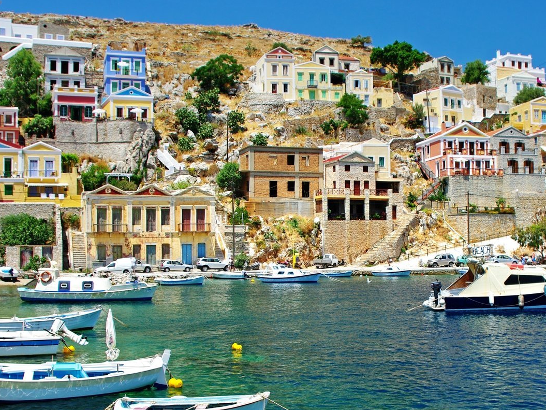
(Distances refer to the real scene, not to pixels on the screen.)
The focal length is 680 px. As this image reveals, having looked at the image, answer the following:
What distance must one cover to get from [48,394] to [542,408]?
44.3 ft

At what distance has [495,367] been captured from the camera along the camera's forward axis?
23.0 meters

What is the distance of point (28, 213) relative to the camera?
197ft

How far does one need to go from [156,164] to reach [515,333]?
47.8m

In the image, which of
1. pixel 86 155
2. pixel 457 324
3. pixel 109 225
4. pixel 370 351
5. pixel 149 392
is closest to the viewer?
pixel 149 392

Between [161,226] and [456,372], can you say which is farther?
[161,226]

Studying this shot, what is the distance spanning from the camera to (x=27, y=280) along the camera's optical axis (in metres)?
54.5

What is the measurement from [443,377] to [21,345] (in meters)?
14.8

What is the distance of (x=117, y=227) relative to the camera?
2384 inches

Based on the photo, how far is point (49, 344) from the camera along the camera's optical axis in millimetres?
25100

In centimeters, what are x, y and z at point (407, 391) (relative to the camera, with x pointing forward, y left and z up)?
(1977, -395, -548)

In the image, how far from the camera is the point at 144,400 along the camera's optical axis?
16852 millimetres

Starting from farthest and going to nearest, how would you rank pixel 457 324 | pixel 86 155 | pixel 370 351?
pixel 86 155 → pixel 457 324 → pixel 370 351

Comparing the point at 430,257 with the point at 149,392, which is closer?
the point at 149,392

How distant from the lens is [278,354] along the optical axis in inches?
990

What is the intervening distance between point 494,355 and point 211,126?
57089mm

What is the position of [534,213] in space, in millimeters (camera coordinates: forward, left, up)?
(70207, -27321, -925)

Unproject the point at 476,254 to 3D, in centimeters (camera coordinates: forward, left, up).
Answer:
(6266, -1893, -463)

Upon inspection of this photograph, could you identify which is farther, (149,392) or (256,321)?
(256,321)

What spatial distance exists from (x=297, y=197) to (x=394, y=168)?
13692mm

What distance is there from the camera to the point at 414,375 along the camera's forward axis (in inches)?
863

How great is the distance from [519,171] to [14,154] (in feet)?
171

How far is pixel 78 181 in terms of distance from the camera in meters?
66.4
